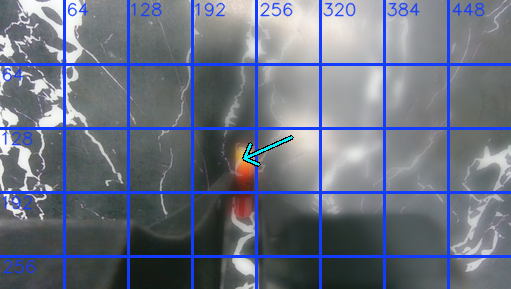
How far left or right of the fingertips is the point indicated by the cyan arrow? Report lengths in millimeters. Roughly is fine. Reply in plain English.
Maybe 2 mm to the right.

